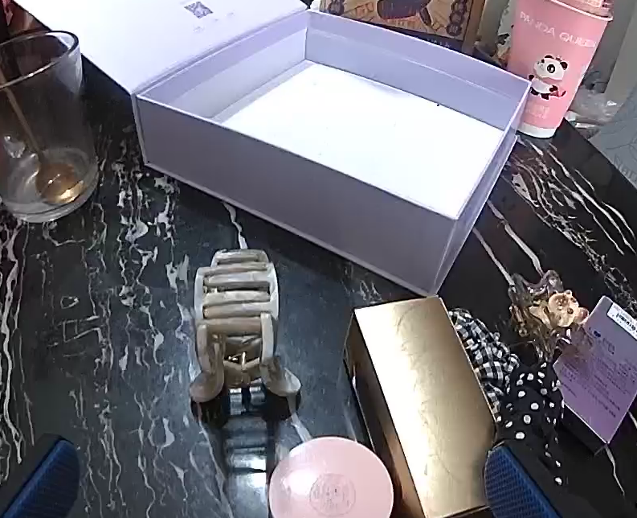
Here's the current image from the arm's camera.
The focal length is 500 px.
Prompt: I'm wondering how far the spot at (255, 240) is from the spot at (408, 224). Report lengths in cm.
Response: 9.5

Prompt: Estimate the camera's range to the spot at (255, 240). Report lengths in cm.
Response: 29.5

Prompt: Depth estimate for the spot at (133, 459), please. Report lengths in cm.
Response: 19.6

